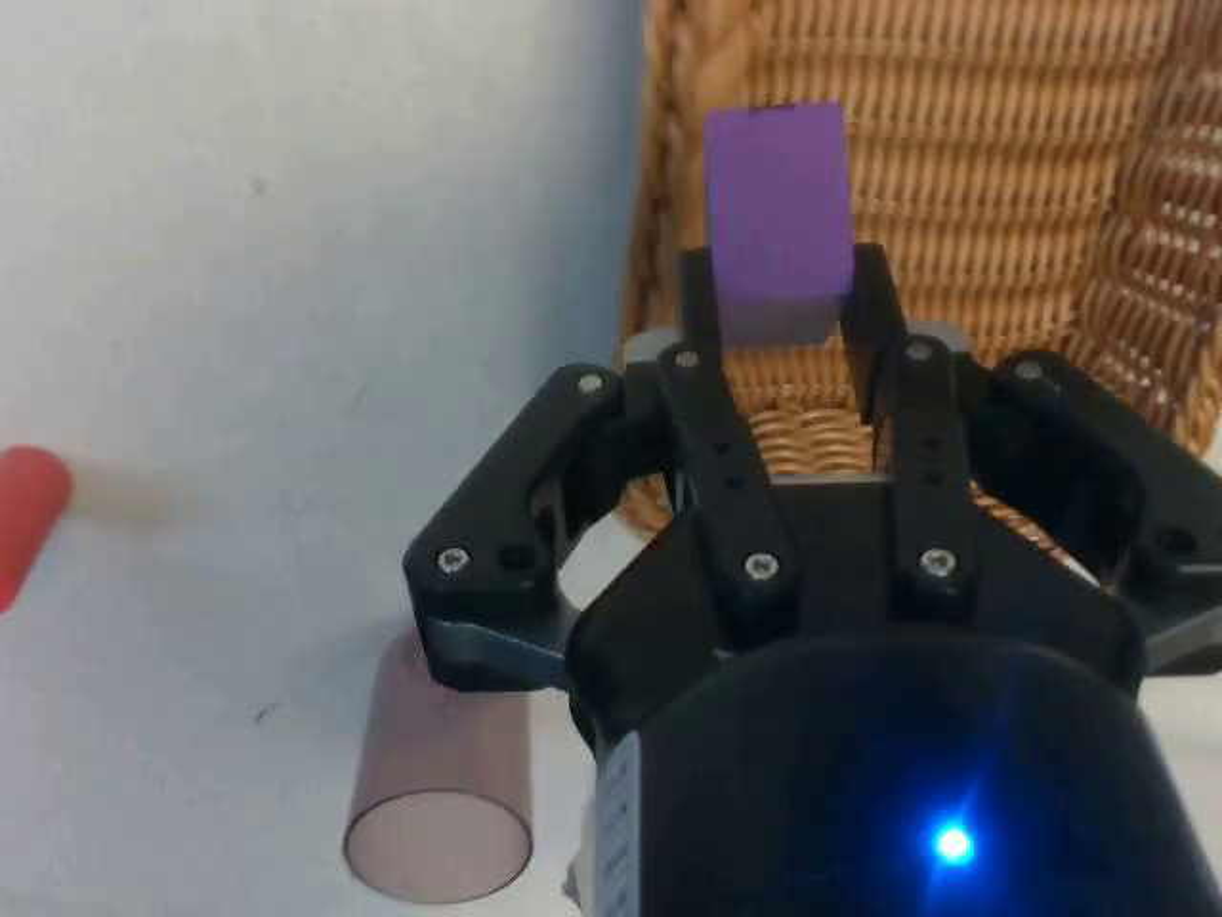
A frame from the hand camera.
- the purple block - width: 3 cm
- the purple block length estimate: 4 cm
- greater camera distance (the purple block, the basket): the basket
